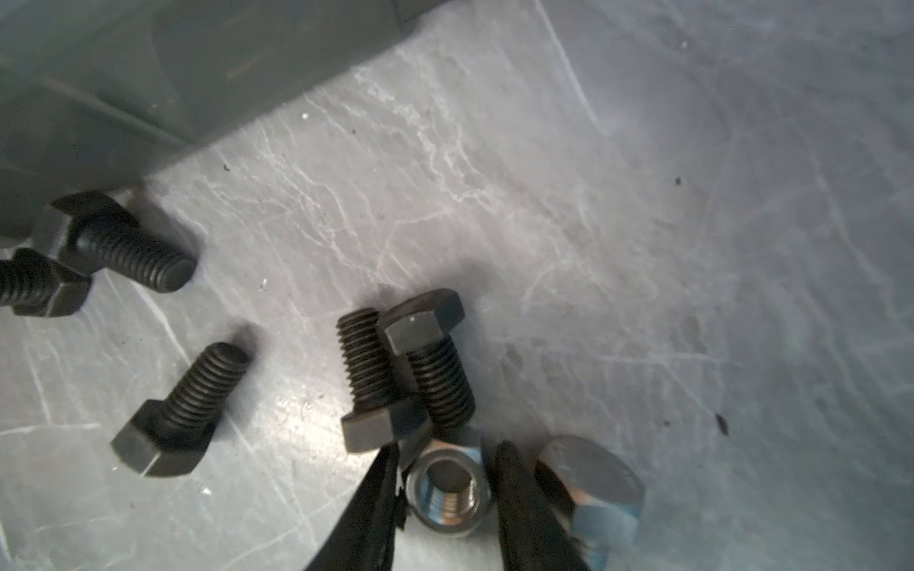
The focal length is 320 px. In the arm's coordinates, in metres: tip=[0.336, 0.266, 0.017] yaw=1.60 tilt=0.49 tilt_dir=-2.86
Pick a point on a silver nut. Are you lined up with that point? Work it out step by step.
Silver nut: pixel (448, 496)
Where the gripper would land: (443, 459)
Error right in the image ~ 0.002 m
Error up in the image ~ -0.008 m
Image right, in the arm's axes = (cos(yaw), sin(yaw)) = (cos(1.60), sin(1.60)) = (-0.029, 1.000)
Image up, in the arm's axes = (-sin(yaw), cos(yaw)) = (-1.000, -0.029)
Move = error right * image right + error up * image up = 0.002 * (-0.029, 1.000) + (-0.008) * (-1.000, -0.029) = (0.008, 0.002) m
Goal = tip + move = (0.336, 0.266) + (0.008, 0.002) = (0.344, 0.268) m
Length of the move = sqrt(0.008**2 + 0.002**2) = 0.008 m
Lined up (within 0.02 m)? 0.008 < 0.02, so yes
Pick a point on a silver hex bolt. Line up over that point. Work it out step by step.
Silver hex bolt: pixel (594, 495)
Where the gripper would land: (443, 459)
Error right in the image ~ 0.037 m
Error up in the image ~ 0.004 m
Image right, in the arm's axes = (cos(yaw), sin(yaw)) = (cos(1.60), sin(1.60)) = (-0.029, 1.000)
Image up, in the arm's axes = (-sin(yaw), cos(yaw)) = (-1.000, -0.029)
Move = error right * image right + error up * image up = 0.037 * (-0.029, 1.000) + 0.004 * (-1.000, -0.029) = (-0.005, 0.037) m
Goal = tip + move = (0.336, 0.266) + (-0.005, 0.037) = (0.331, 0.303) m
Length of the move = sqrt((-0.005)**2 + 0.037**2) = 0.037 m
Lined up before the move (within 0.02 m)? 0.037 >= 0.02, so no
